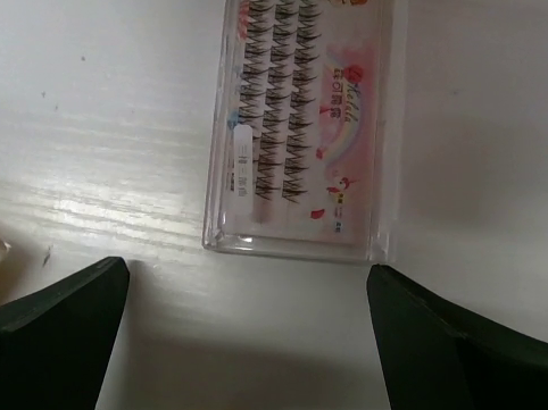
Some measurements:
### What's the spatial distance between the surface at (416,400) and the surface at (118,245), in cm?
10.6 cm.

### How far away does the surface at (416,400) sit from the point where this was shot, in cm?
10.3 cm.

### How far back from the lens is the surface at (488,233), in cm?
15.8 cm.

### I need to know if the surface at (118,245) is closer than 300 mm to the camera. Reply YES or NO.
YES.

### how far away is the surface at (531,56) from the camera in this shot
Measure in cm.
16.7 cm.

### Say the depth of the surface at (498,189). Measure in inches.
6.3 in.

